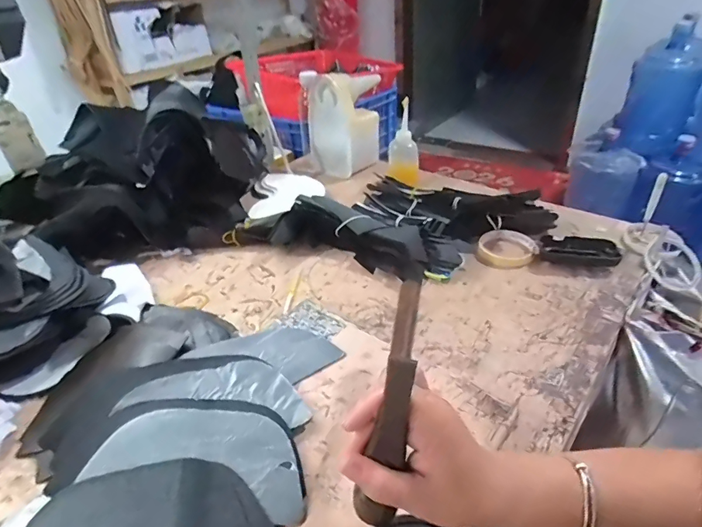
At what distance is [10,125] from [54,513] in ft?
2.692

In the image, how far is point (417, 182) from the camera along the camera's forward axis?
34.92 inches

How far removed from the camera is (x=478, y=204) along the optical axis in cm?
70.5

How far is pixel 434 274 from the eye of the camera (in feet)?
2.073

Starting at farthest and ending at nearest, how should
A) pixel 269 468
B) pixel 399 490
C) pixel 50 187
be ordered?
pixel 50 187 → pixel 269 468 → pixel 399 490

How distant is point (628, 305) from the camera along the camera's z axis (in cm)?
55.8

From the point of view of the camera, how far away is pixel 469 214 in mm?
711

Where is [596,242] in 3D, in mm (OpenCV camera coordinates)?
(367, -32, 641)

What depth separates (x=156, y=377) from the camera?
0.446 m

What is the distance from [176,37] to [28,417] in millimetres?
2018

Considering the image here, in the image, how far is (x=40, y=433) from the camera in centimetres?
42.7

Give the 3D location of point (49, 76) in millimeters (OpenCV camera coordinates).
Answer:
(-1277, -791, 1821)

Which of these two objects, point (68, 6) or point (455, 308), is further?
point (68, 6)

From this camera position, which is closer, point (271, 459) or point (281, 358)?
point (271, 459)

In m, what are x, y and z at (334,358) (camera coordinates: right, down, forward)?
(-0.019, 0.110, 0.498)

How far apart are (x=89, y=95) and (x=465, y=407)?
2.146 metres

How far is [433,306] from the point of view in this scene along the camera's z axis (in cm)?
58.7

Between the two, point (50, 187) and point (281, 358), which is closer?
point (281, 358)

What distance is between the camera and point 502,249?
69.0 centimetres

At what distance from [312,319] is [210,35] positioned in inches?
81.27

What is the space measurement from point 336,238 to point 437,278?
17.9 centimetres

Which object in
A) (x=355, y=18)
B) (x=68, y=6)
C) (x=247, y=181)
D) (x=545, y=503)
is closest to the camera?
(x=545, y=503)

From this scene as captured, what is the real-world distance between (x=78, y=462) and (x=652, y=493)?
1.532ft
